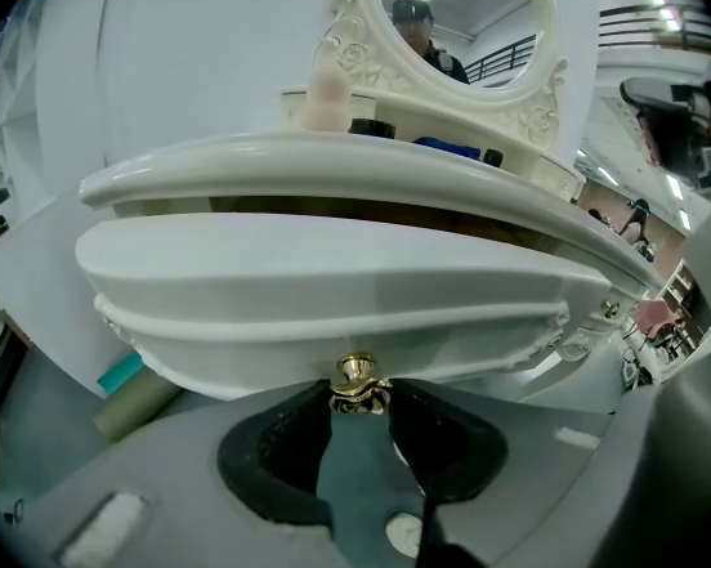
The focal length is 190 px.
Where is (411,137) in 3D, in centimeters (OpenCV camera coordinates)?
(12.7, -33.4, 37.1)

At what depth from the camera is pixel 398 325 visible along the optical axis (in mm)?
94

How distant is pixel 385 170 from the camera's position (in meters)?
0.09

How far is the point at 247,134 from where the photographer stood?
7.7 cm

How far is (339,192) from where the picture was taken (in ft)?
0.33

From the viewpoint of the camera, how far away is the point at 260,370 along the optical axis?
100mm

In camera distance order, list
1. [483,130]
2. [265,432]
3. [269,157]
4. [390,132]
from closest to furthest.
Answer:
[265,432] < [269,157] < [390,132] < [483,130]

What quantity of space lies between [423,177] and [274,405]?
0.415 ft

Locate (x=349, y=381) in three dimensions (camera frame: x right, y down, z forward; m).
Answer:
(-0.003, 0.049, 0.091)

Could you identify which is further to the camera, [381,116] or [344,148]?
[381,116]

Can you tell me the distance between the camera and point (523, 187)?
100 mm

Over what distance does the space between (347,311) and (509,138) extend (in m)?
0.49

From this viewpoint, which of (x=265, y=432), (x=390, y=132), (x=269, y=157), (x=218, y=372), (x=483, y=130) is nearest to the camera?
(x=265, y=432)

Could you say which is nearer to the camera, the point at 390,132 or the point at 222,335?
the point at 222,335

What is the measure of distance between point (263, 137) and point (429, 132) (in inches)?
17.17

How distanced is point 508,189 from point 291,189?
0.13 metres

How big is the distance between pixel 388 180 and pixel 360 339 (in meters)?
0.08

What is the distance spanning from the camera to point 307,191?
0.316ft

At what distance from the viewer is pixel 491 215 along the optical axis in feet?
0.38

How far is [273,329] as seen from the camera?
0.09 m

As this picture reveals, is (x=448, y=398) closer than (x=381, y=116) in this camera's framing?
Yes

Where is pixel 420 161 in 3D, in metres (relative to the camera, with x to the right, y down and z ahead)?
(0.034, -0.064, 0.089)

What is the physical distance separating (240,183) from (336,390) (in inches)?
4.58
